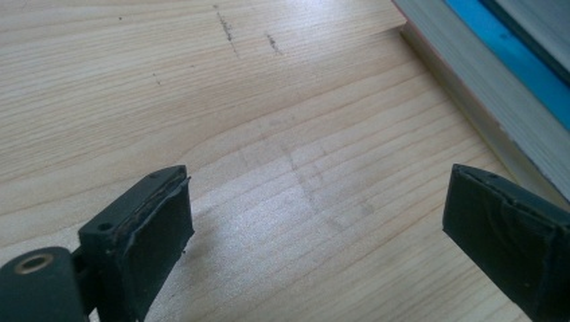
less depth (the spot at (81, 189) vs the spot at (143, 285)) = The spot at (143, 285)
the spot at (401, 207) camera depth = 128 millimeters
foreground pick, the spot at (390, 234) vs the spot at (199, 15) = The spot at (390, 234)
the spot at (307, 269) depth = 114 millimeters
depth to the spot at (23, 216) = 112 millimeters
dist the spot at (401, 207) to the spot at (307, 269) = 50 millimeters
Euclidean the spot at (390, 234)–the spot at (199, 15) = 153 millimeters
